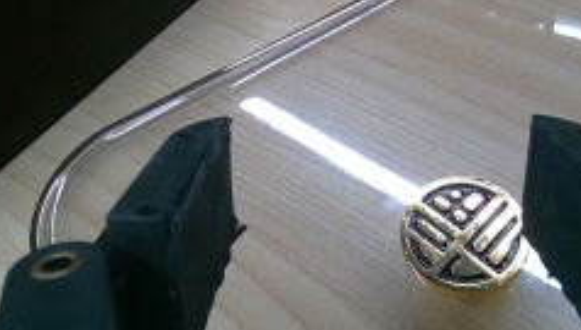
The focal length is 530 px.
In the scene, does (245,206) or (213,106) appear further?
(213,106)

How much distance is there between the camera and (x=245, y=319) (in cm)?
17.4

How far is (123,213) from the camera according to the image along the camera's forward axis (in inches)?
2.80

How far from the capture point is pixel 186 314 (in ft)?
0.243

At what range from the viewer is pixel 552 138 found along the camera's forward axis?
89 mm

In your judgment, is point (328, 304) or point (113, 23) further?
point (113, 23)

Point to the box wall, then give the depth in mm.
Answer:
[62, 52], 231 mm

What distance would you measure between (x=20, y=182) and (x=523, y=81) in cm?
20.9

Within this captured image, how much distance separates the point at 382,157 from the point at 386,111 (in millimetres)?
21

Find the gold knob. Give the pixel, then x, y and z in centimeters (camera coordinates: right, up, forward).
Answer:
(460, 233), at (4.4, -1.8, 13.7)

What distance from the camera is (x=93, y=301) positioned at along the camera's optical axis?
0.062m

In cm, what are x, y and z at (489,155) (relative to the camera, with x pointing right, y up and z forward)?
(7.0, 0.3, 18.1)

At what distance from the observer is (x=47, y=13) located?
0.218 meters

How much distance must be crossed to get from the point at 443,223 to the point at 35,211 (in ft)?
0.526

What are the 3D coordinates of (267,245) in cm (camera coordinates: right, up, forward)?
(-0.7, -2.7, 18.5)

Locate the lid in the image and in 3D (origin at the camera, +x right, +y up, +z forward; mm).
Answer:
[550, 42], at (103, 48, 199)

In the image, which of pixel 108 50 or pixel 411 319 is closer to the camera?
pixel 411 319

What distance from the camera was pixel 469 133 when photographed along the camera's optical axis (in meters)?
0.188

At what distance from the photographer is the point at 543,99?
187 millimetres

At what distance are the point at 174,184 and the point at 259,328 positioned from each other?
104 millimetres
